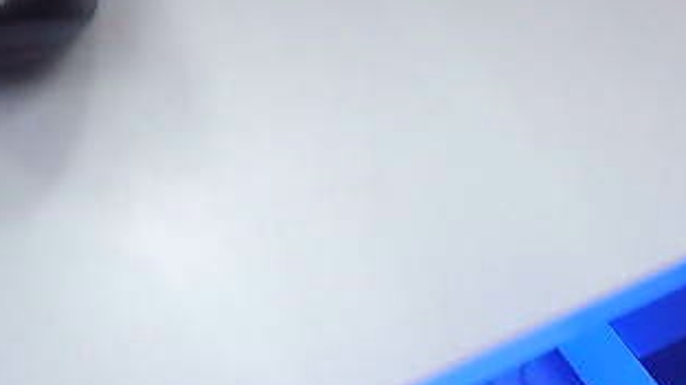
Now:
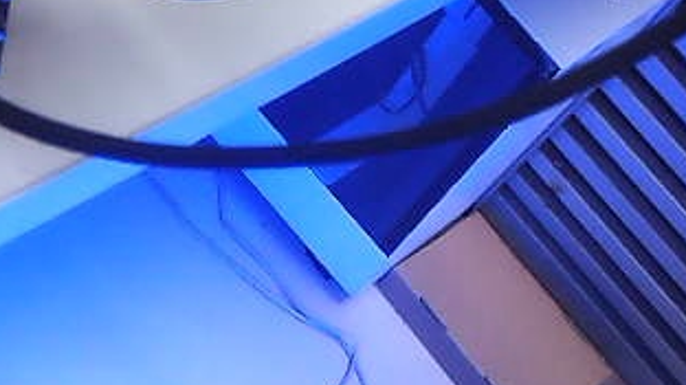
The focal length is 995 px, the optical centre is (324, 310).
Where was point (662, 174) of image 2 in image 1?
out of view
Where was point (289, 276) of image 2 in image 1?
out of view
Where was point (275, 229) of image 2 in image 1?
out of view
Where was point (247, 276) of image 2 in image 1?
out of view
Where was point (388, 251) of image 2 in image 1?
out of view
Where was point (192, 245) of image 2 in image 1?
out of view
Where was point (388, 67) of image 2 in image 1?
out of view
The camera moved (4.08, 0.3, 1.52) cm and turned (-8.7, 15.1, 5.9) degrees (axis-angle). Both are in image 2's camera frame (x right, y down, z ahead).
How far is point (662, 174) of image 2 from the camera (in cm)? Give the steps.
Match in image 1: out of view, so can't triangulate
Depth by eye ≈ 112.5 cm
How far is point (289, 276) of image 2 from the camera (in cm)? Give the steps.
Match in image 1: out of view, so can't triangulate
Depth by eye ≈ 119.6 cm
